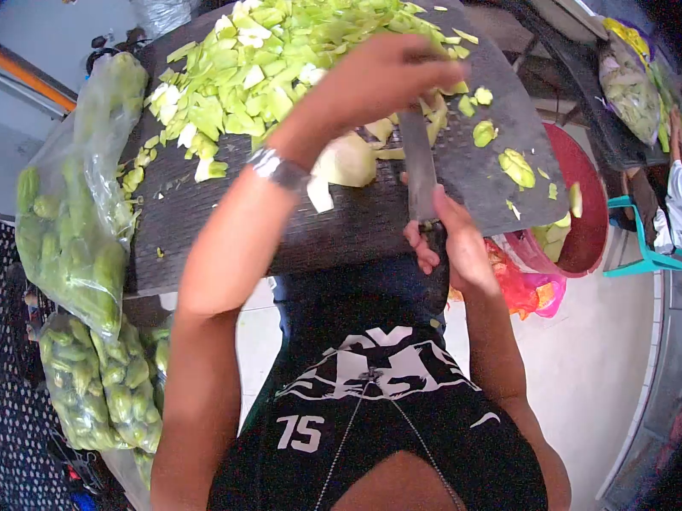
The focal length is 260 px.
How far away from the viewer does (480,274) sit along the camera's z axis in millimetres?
268

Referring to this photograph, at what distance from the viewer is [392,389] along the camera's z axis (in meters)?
0.263

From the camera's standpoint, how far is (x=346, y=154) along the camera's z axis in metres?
0.332

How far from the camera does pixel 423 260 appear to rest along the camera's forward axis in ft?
1.041

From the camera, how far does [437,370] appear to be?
27.6 centimetres

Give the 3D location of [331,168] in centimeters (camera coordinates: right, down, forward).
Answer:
(-1.2, -11.8, 34.3)

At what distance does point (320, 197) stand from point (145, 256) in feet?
1.066

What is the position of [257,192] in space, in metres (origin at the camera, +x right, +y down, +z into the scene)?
(-0.067, -0.051, 0.203)

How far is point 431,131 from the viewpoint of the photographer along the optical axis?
359 mm

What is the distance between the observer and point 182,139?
0.369 m

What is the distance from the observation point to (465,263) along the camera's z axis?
0.885ft

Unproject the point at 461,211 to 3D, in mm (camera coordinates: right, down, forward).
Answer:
(146, -53, 291)

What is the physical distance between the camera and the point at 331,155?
340 millimetres
